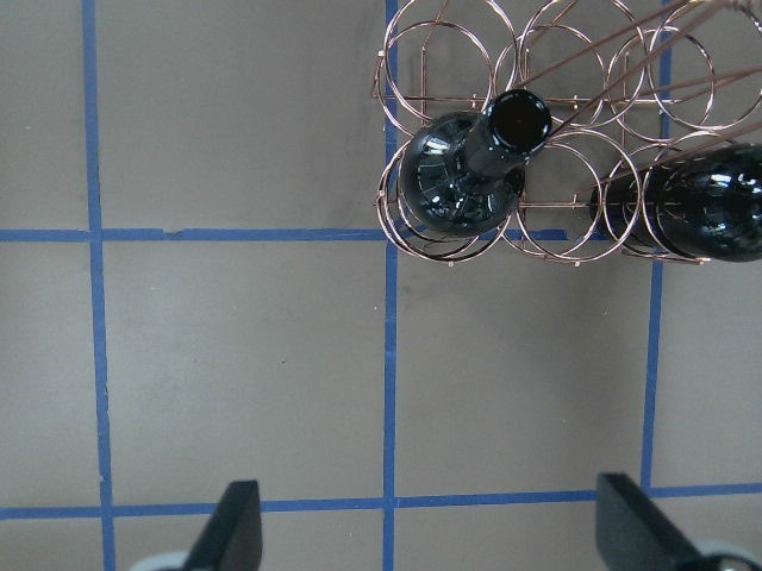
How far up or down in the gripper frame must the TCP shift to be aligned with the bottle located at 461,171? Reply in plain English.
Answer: The TCP, moving up or down in the end effector's frame to center on the bottle located at 461,171, needs to go 4.1 inches up.
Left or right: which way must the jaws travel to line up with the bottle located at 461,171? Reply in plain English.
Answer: Horizontally, the bottle located at 461,171 is offset from the gripper to the right.
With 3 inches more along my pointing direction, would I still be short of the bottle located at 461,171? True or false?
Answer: true
